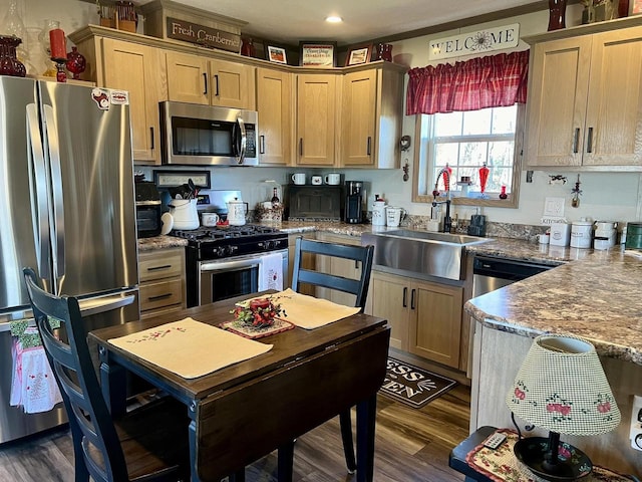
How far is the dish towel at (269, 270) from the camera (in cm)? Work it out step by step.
Opposite edges: (271, 254), (271, 290)
True size ≈ 27.8 cm
Size in the image = 290 − 254 = 36 px
Focal length ≈ 470 px
Distance = focal length × true size ÷ size in the image = 470 × 27.8 ÷ 36 = 362.9 cm
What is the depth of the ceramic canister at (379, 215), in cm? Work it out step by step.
Opposite edges: (379, 200), (378, 226)
True size ≈ 22.8 cm
Size in the image = √((379 − 378)² + (226 − 200)²) = 26 px
Distance = focal length × true size ÷ size in the image = 470 × 22.8 ÷ 26 = 412.2 cm
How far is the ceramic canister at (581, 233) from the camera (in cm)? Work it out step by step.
Opposite edges: (581, 221), (581, 248)
True size ≈ 17.8 cm
Size in the image = 248 − 221 = 27 px
Distance = focal length × true size ÷ size in the image = 470 × 17.8 ÷ 27 = 309.9 cm
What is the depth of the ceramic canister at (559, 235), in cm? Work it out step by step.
Opposite edges: (560, 222), (560, 246)
True size ≈ 16.5 cm
Size in the image = 246 − 222 = 24 px
Distance = focal length × true size ÷ size in the image = 470 × 16.5 ÷ 24 = 323.1 cm
